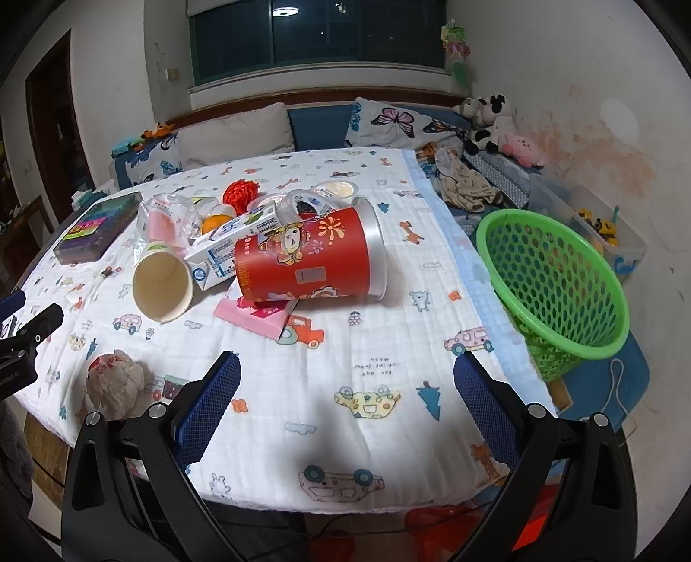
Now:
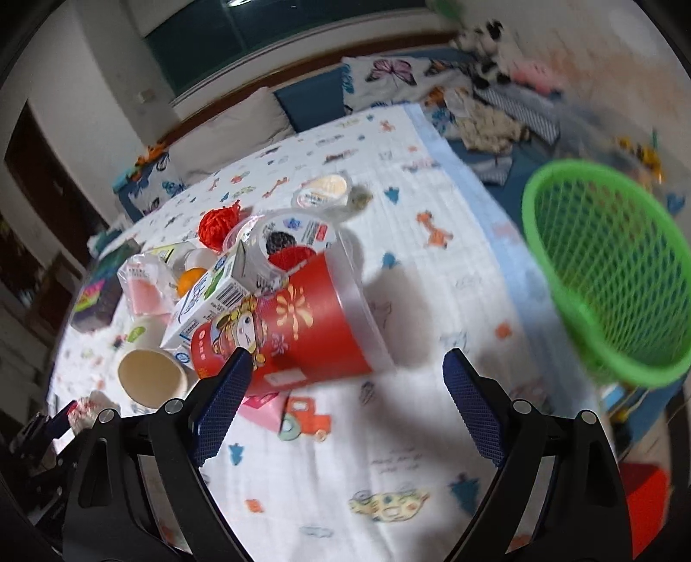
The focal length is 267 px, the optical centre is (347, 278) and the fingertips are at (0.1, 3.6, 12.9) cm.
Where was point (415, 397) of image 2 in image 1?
[390, 324]
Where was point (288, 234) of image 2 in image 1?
[311, 206]
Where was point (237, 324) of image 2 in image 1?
[285, 233]
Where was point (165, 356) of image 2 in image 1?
[185, 268]
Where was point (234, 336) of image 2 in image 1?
[281, 240]
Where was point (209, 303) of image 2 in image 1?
[248, 229]
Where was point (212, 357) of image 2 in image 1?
[256, 252]
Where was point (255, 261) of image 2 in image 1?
[286, 215]
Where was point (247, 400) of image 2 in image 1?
[255, 311]
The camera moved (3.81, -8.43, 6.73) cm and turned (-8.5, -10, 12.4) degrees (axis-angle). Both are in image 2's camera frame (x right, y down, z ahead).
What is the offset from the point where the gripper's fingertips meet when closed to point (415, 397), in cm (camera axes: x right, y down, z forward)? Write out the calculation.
Same point in image 1: (390, 324)
Lens distortion: too large to triangulate
Estimated depth ≈ 15.8 cm
Right of the camera ≈ 4.4 cm
Down from the camera ≈ 7.7 cm
From the fingertips = (right, down, depth) - fingertips = (4.4, 7.7, 15.8) - (0.1, 3.6, 12.9) = (4.3, 4.1, 2.9) cm
Between the fingers? no
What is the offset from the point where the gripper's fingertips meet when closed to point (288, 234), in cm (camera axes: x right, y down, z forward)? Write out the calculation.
Same point in image 1: (311, 206)
Lens distortion: small
Without the rotation = (311, 206) rotated by (8.5, 10, -12.4) degrees = (337, 168)
Shift in y = 168 - 234 = -66 px
Pixels from centre = 168 - 278 = -110 px
Depth = (focal length * move down - pixels from centre * move ahead) / shift = (267 * (-8.43) - (-110) * 6.73) / (-66) = (-2250.81 - (-740.3)) / (-66) = -1510.51 / (-66) = 22.9 cm
Right of the camera ≈ -5.2 cm
Down from the camera ≈ -3.9 cm
From the fingertips = (right, down, depth) - fingertips = (-5.2, -3.9, 22.9) - (0.1, 3.6, 12.9) = (-5.3, -7.5, 10.0) cm
Between the fingers? no
